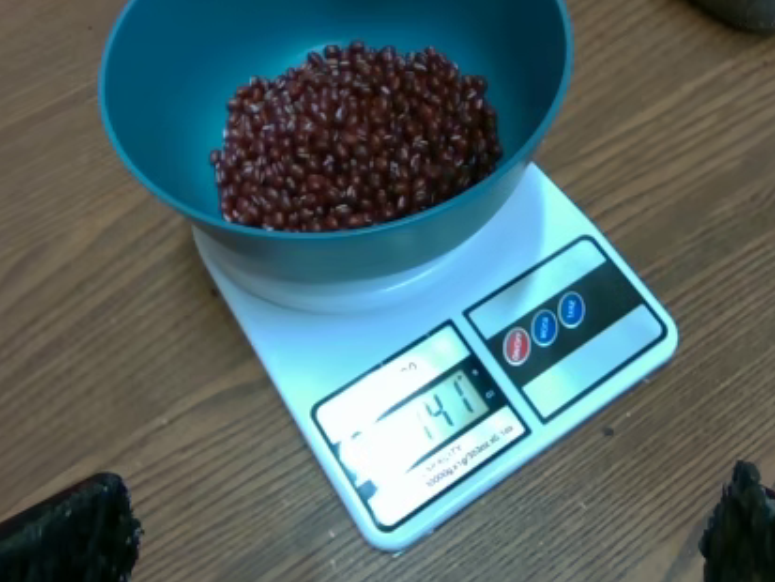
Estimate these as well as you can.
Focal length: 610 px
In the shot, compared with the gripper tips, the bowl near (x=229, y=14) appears higher.
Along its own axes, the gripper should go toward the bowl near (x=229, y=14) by 88 millimetres to the left and 66 millimetres up.
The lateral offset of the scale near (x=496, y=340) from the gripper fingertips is 26 millimetres to the right.
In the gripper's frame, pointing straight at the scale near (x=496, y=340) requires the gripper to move down.
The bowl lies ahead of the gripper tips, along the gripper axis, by 219 millimetres.
